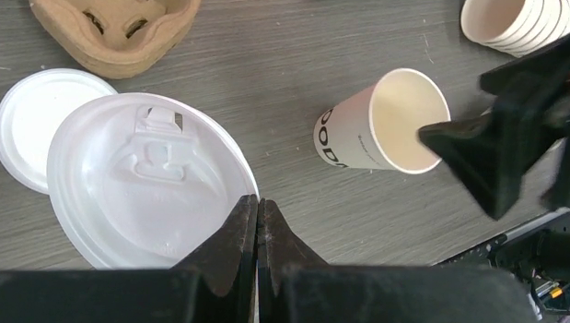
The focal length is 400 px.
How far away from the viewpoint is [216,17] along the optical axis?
1.253ft

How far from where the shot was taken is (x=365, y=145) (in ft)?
1.107

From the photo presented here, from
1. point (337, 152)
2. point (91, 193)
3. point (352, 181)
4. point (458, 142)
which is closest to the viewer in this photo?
point (91, 193)

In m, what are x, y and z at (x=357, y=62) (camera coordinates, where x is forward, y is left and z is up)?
(0.455, -0.082, 0.112)

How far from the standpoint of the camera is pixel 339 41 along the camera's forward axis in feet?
1.462

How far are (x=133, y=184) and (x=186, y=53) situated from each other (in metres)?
0.236

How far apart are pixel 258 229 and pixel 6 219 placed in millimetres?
276

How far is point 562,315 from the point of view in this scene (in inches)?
22.42

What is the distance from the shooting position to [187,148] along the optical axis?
0.155 meters

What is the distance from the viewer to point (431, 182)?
0.491 m

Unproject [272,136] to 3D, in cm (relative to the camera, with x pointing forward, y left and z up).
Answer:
(39.9, 1.3, 2.5)

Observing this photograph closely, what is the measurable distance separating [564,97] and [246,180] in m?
0.148

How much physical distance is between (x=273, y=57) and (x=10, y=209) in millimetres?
271

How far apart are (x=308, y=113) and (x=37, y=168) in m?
0.255

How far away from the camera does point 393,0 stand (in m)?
0.487

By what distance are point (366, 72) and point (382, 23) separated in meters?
0.067

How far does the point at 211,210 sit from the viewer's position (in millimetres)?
162

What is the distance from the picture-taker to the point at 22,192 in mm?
298

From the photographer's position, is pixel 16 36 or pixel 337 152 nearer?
pixel 16 36

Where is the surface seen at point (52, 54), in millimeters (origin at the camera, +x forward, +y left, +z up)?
(314, 191, 87)

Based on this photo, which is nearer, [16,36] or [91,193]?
[91,193]

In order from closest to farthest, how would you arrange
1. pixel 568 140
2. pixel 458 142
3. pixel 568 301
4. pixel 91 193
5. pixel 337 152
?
1. pixel 91 193
2. pixel 568 140
3. pixel 458 142
4. pixel 337 152
5. pixel 568 301

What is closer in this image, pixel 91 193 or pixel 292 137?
pixel 91 193
